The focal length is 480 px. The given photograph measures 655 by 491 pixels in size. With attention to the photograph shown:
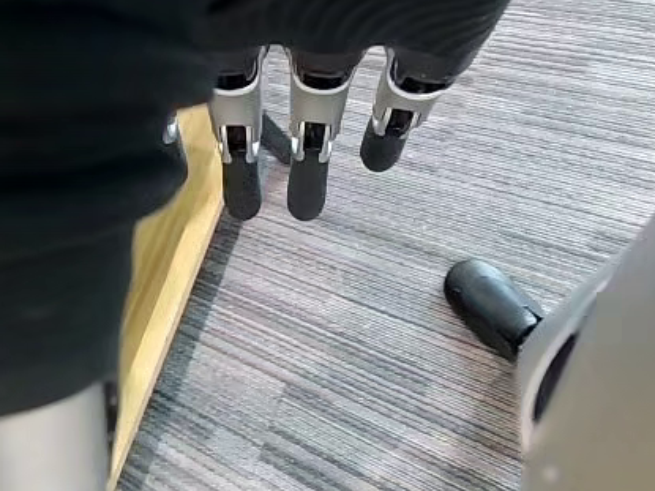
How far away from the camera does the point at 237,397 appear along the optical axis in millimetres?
604

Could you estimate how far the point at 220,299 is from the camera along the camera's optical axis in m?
0.629

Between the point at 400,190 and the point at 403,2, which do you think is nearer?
the point at 403,2

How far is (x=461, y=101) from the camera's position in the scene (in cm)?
58.1

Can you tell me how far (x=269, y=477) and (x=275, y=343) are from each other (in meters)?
0.158

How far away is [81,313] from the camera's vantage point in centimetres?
5.0

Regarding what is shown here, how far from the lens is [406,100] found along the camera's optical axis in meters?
0.123

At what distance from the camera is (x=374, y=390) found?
56.4cm

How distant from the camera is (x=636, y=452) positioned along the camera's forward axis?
119 mm

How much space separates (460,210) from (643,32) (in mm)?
265

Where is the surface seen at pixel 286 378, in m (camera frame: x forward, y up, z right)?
(0.591, -0.162, -0.052)

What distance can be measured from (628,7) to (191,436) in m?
0.717

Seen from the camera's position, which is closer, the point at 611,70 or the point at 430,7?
the point at 430,7

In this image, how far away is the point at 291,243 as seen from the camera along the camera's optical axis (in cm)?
61.4

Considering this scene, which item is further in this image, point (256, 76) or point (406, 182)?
point (406, 182)

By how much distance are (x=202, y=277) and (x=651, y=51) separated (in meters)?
0.577

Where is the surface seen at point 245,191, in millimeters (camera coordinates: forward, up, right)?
(162, 19, -28)

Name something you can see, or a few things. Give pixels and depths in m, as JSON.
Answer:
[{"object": "carpeted floor", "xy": [483, 122], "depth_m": 0.572}]
